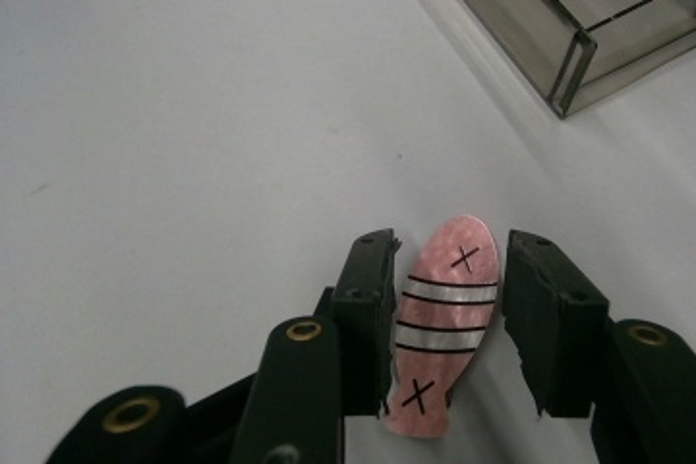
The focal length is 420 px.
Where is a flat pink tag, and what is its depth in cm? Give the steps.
Position in the image: (443, 323)
Edge pixels: (392, 432), (481, 221)
Span in the image = √((481 - 392)² + (432 - 221)²) = 229 px
Real span ≈ 5.2 cm
Depth = focal length × real span / span in the image = 420 × 5.2 / 229 = 9.5 cm
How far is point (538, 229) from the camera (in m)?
0.12
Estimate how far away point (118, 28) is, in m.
0.15
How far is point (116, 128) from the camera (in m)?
0.13
